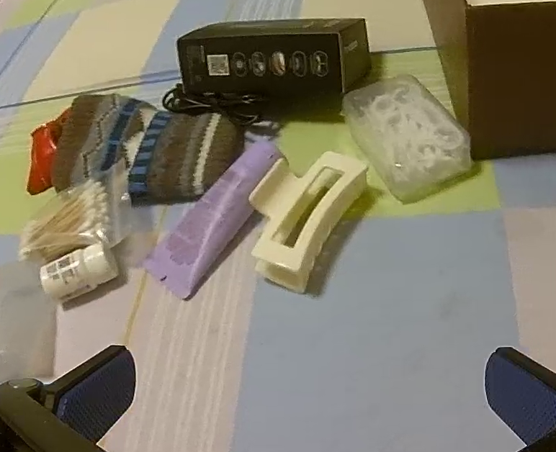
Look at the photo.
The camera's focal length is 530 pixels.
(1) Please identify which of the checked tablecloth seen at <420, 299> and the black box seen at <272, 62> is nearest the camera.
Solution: The checked tablecloth, I think.
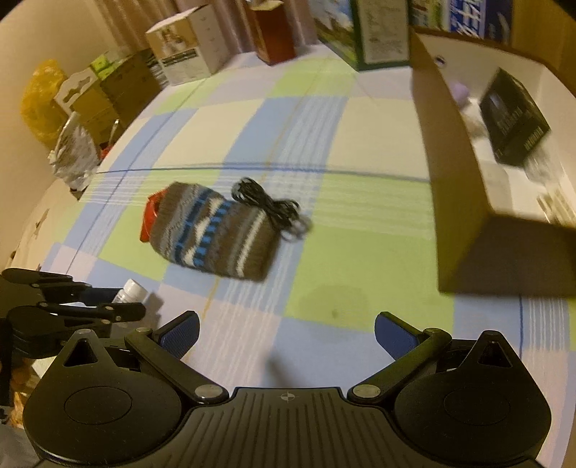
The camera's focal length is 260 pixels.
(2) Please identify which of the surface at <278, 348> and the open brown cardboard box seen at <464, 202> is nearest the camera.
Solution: The open brown cardboard box seen at <464, 202>, I think.
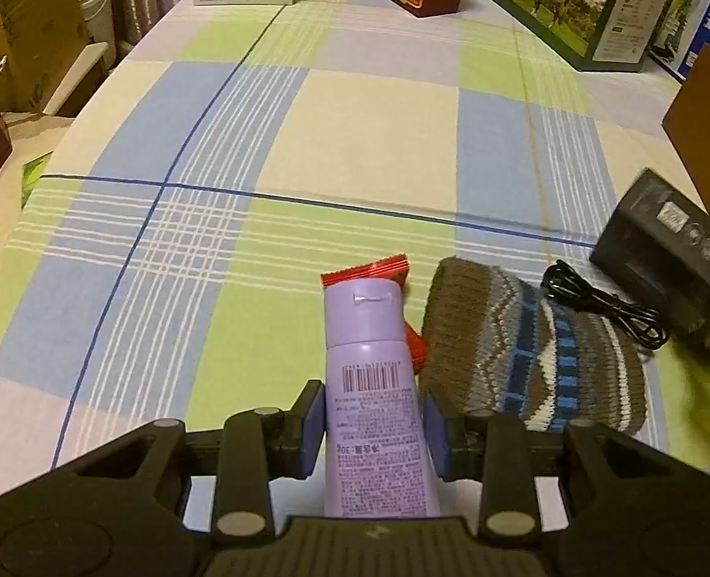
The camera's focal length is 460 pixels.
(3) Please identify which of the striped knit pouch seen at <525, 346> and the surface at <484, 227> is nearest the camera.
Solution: The striped knit pouch seen at <525, 346>, I think.
